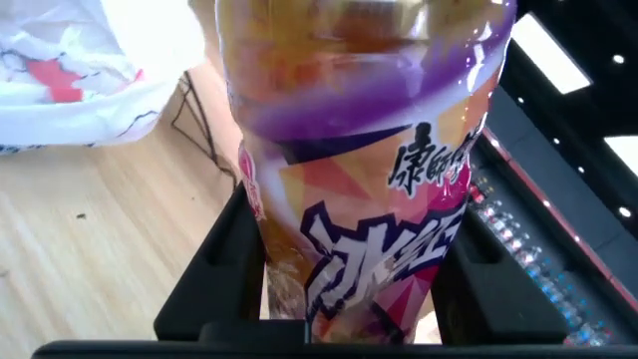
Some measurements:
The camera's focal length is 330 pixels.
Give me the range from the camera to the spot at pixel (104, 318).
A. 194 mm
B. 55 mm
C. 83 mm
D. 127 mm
A
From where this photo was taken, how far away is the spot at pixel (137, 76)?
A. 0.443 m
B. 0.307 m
B
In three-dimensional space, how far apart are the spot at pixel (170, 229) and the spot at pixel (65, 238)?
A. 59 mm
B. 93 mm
B
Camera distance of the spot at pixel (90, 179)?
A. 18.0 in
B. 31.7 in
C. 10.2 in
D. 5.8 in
C
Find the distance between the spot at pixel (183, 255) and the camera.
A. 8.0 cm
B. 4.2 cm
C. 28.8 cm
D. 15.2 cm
C
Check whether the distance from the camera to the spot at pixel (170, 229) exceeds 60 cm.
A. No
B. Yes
A
